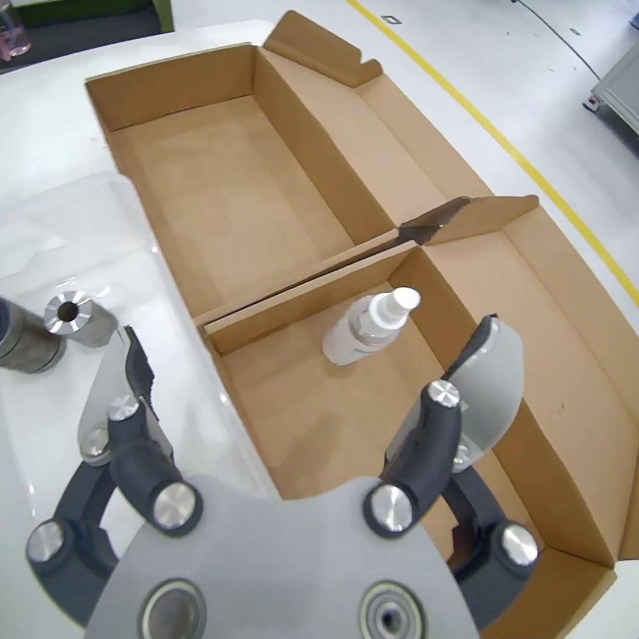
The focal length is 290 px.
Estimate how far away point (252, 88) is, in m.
0.40
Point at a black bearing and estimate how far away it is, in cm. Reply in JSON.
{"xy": [4, 335], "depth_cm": 20.1}
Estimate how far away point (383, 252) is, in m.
0.26
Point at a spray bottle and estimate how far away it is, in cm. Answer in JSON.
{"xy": [368, 327], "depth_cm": 19.4}
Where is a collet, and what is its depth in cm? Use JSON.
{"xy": [77, 314], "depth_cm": 23.0}
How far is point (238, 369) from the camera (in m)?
0.28
